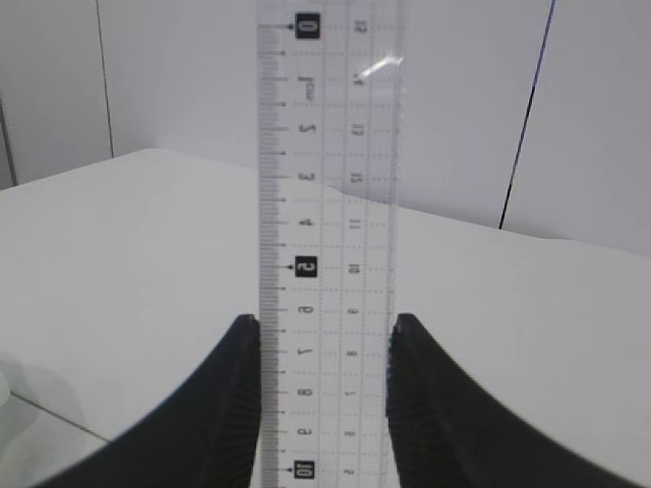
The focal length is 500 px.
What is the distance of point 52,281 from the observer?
533mm

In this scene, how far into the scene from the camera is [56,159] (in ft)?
3.708

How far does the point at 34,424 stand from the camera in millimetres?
360

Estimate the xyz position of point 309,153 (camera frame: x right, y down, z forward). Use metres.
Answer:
(-0.004, -0.016, 0.108)

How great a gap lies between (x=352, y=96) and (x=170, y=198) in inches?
27.76

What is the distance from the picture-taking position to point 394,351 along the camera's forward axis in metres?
0.104

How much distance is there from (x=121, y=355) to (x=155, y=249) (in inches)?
7.87

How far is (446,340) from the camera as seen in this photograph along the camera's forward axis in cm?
48.9

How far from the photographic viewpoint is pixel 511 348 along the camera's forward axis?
484 mm

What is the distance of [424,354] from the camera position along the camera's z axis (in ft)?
0.311

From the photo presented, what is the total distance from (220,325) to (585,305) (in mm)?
404

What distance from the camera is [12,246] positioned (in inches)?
23.44

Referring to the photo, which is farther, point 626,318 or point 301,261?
point 626,318

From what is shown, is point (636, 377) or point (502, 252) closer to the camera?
point (636, 377)

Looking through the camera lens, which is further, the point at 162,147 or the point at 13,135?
the point at 13,135

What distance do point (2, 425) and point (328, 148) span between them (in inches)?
14.78

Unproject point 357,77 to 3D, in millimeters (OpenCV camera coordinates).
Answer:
(6, -31, 107)

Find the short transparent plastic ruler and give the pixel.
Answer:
(326, 245)
